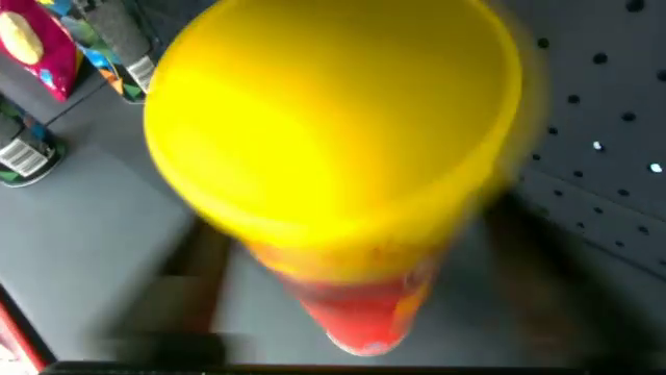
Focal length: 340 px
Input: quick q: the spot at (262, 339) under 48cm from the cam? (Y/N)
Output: Y
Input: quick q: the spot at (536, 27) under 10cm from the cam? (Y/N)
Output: N
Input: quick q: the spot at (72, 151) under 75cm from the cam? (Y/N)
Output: Y
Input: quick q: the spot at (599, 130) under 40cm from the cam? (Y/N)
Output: Y
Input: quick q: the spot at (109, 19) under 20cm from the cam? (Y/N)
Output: N
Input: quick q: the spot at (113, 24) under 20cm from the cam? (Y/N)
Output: N
